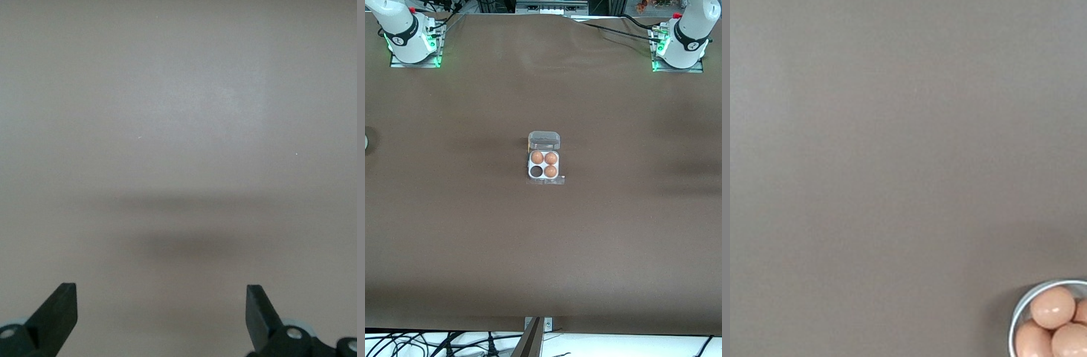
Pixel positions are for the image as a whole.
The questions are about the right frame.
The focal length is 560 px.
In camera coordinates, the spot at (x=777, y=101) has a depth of five hundred fifty-two millimetres.
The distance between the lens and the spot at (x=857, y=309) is five hundred seventy-three millimetres.
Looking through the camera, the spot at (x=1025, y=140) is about five hundred fifty-nine millimetres away.
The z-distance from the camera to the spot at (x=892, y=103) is five hundred fifty-four millimetres.
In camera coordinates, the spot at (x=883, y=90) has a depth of five hundred fifty-three millimetres.
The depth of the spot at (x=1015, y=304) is five hundred seventy-five millimetres.
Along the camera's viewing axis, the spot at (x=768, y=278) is five hundred sixty-eight millimetres out.
